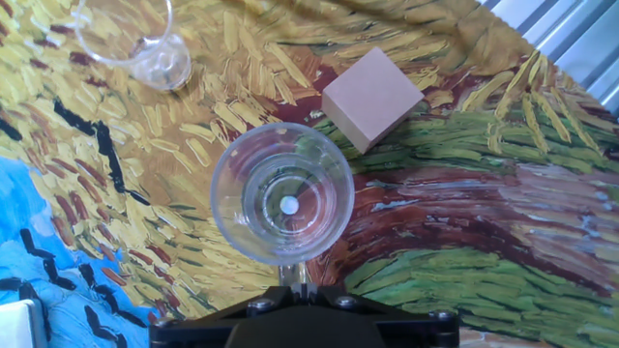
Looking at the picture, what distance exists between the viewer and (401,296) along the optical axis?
0.388 meters

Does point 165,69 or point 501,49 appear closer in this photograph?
point 165,69

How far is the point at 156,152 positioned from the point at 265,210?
0.122m

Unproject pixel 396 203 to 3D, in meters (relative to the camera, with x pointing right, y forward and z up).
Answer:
(0.077, 0.399, -0.031)

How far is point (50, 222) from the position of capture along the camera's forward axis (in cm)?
40.0

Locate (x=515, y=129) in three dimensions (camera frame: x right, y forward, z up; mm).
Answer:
(191, 411, 38)

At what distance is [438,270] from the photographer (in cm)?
39.2

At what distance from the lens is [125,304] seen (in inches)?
15.27

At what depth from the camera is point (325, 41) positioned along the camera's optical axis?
1.395ft

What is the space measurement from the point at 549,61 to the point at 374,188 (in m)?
0.209

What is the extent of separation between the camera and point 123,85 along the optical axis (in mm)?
421

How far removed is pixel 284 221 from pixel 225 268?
6.9 cm

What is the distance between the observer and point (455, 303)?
15.25 inches

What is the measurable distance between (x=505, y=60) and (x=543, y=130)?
75 millimetres

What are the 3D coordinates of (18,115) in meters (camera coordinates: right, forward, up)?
(-0.279, 0.417, 0.052)

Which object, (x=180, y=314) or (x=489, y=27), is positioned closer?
(x=180, y=314)

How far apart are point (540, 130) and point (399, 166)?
0.447 feet

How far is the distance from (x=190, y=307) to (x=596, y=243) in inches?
14.47

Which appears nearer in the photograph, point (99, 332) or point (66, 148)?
point (99, 332)

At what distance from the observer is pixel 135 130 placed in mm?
414

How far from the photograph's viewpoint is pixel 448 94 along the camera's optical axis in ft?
1.367
